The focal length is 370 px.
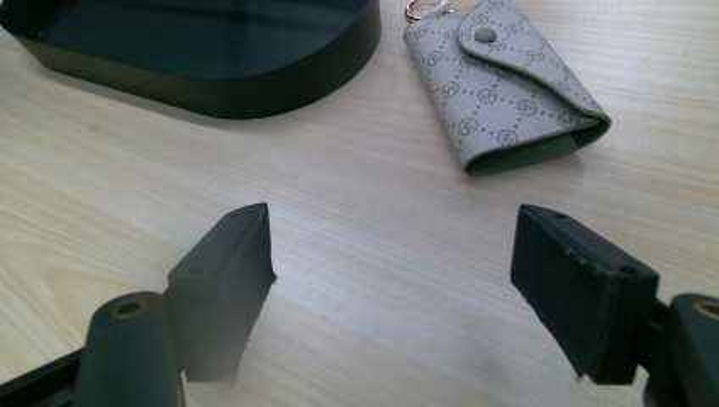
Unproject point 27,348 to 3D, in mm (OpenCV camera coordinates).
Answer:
(-139, 61, 155)

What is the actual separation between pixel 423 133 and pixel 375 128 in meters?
0.025

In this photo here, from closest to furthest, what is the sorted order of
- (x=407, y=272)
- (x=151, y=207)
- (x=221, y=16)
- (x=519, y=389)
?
(x=519, y=389) < (x=407, y=272) < (x=151, y=207) < (x=221, y=16)

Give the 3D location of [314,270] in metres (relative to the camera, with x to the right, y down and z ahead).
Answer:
(-0.018, 0.028, 0.156)

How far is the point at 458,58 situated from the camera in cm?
18.0

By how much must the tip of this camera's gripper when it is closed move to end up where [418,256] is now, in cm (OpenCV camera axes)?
(1.6, 1.4, 4.1)

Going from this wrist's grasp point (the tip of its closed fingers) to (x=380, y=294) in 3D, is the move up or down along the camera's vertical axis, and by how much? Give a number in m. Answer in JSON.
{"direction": "down", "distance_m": 0.028}

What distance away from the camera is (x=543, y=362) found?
0.416 feet

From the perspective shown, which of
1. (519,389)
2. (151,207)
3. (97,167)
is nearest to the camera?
(519,389)

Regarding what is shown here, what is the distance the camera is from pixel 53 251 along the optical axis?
0.591ft

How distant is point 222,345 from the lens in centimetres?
7.1

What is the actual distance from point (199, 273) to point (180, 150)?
16.0 centimetres

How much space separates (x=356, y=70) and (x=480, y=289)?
0.468ft

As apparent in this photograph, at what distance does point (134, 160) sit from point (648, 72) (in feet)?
0.921

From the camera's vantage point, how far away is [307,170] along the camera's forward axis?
0.607 feet

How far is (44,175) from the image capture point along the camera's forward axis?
210 millimetres

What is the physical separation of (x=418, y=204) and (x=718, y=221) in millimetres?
117

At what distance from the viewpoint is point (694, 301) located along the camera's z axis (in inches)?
2.45

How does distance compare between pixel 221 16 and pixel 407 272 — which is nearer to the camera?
pixel 407 272

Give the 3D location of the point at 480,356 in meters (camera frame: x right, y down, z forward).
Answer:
(0.044, 0.054, 0.130)

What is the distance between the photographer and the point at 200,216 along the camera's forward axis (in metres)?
0.179

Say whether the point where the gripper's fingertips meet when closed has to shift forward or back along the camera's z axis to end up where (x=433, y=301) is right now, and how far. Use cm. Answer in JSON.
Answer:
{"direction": "forward", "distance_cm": 3.1}

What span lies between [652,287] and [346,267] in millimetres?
107

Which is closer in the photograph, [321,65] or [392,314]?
[392,314]

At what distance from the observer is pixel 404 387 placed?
0.128 metres

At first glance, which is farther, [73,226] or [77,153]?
[77,153]

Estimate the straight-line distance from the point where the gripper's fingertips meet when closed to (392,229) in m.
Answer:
0.049
